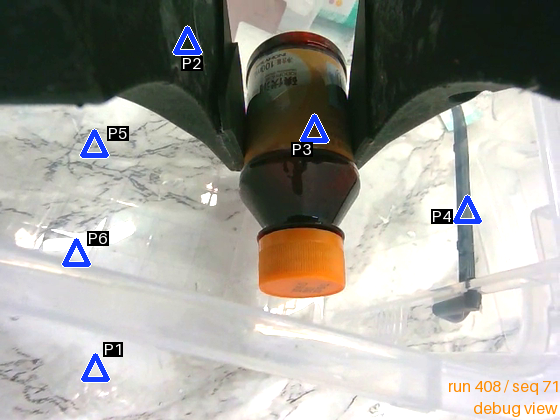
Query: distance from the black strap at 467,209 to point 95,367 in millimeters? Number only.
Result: 236
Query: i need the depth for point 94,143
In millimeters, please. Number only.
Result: 182
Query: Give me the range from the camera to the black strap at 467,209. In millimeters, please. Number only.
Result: 235
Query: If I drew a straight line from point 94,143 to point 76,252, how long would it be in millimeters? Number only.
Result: 59
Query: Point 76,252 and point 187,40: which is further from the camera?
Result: point 76,252
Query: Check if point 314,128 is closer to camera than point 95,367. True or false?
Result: true
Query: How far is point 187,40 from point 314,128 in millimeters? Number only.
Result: 57
